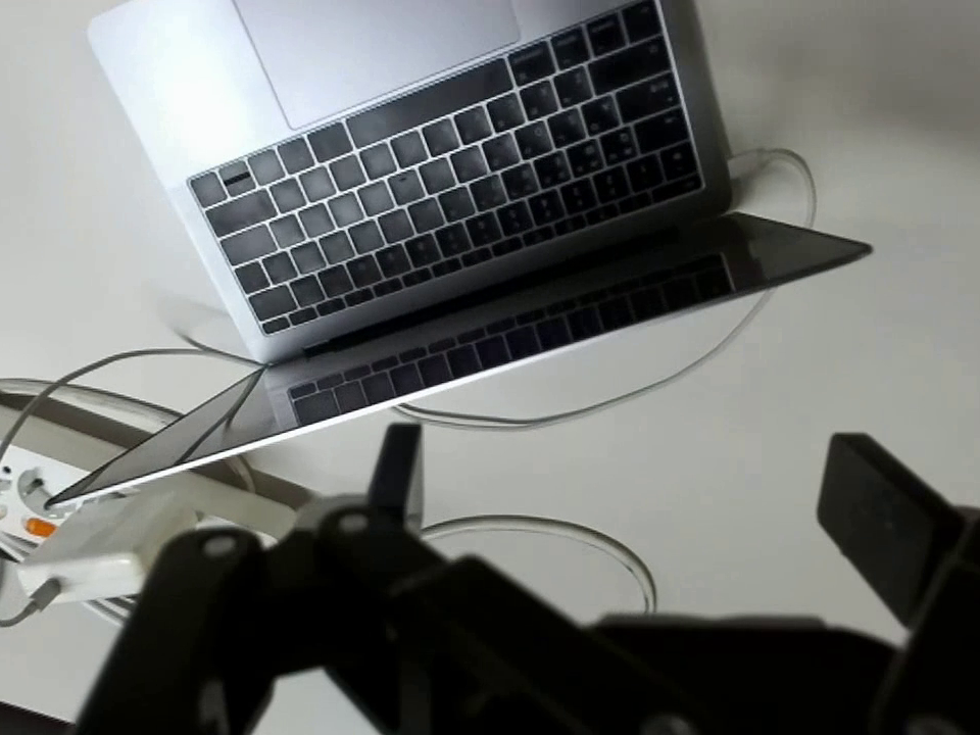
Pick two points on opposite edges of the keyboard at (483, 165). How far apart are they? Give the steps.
Physical size ≈ 27.6 cm
Edge pixels: (228, 263), (678, 92)
Size in pixels = √((678 − 228)² + (263 − 92)²) = 481 px
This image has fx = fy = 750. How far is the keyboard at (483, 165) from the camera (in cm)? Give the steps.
Distance = focal length × physical size ÷ size in pixels = 750 × 27.6 ÷ 481 = 43.0 cm
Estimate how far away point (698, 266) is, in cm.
32.9
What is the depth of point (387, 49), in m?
0.401
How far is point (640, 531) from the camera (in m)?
0.525
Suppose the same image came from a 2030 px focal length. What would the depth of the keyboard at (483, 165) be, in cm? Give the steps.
Distance = focal length × physical size ÷ size in pixels = 2030 × 27.6 ÷ 481 = 116.5 cm
